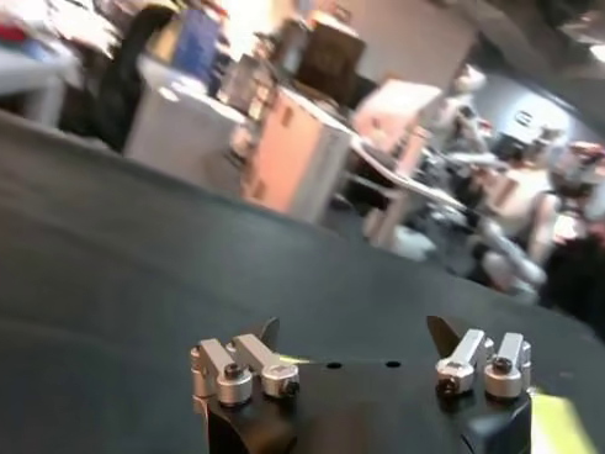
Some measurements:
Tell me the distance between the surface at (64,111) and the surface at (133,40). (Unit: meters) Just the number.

0.38

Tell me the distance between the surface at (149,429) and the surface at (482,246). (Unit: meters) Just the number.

2.21

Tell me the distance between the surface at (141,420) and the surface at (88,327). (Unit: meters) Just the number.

0.08

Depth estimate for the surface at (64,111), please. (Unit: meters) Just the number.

1.63

